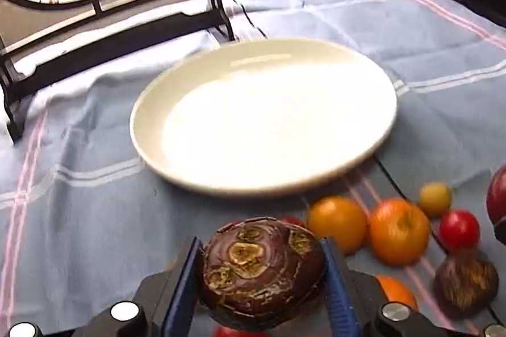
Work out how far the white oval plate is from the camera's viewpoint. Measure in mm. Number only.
348
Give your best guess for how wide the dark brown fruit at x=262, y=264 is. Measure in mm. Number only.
37
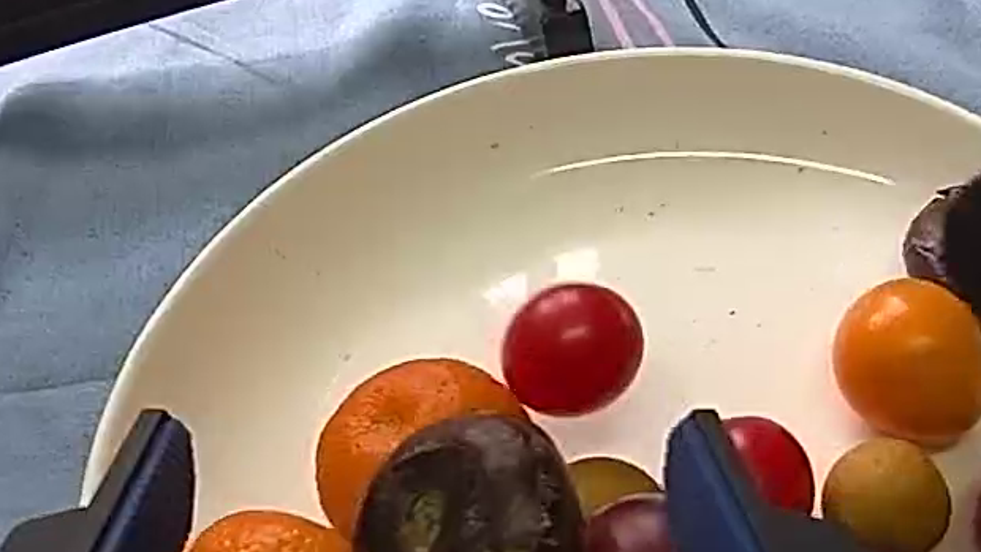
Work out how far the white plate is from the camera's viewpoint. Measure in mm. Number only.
261
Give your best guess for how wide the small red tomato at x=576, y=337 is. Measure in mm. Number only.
29
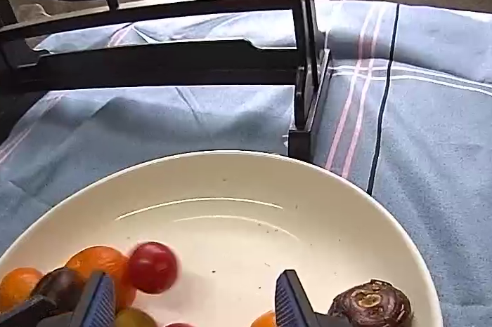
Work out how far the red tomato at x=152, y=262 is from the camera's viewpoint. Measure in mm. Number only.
220
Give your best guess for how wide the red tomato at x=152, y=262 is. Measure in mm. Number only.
27
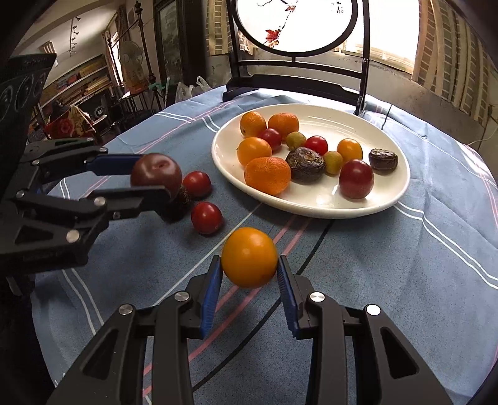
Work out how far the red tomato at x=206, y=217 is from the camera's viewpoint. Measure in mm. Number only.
166
